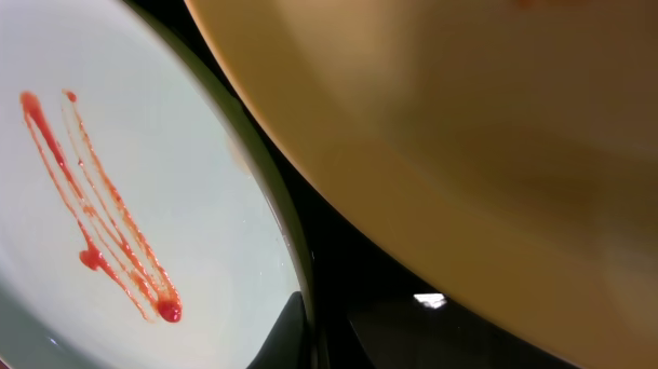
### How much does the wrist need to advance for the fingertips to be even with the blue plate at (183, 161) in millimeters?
roughly 24 mm

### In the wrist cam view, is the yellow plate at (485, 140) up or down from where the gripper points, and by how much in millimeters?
52 mm up

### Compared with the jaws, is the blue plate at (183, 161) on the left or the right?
left

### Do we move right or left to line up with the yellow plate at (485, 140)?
right

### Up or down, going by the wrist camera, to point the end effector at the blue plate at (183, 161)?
up

